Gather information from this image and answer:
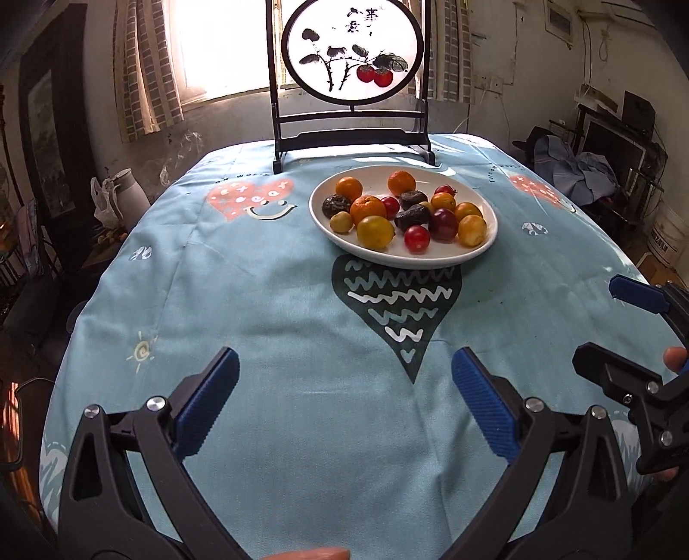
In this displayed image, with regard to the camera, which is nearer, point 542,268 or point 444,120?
point 542,268

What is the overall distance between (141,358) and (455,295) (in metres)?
0.33

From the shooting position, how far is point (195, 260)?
0.30 meters

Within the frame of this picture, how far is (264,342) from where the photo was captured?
224mm

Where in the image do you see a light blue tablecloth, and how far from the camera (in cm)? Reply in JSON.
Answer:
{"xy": [276, 302], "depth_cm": 25.5}

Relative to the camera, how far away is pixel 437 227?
30.2cm

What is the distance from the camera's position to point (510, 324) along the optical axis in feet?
0.74

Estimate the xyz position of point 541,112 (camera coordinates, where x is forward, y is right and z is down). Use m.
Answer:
(0.995, 1.143, -0.935)

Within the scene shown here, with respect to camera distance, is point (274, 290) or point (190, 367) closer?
point (190, 367)

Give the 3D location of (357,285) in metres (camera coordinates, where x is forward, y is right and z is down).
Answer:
(0.275, 0.014, 0.012)

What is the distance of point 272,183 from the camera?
0.45 m

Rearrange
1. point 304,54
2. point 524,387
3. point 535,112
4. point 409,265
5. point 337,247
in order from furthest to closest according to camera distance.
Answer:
1. point 535,112
2. point 304,54
3. point 337,247
4. point 409,265
5. point 524,387

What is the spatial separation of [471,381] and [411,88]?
1.16m

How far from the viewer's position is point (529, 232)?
328 millimetres

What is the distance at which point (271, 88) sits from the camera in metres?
0.45

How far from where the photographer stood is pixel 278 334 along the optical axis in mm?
229

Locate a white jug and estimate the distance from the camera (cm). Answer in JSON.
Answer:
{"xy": [122, 195], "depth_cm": 68.3}

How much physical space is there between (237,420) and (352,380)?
98mm

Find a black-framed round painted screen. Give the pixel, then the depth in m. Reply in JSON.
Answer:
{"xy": [350, 51], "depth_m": 0.416}

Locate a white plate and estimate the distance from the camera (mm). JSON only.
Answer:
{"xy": [405, 259], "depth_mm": 249}

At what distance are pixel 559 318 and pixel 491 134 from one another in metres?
1.31
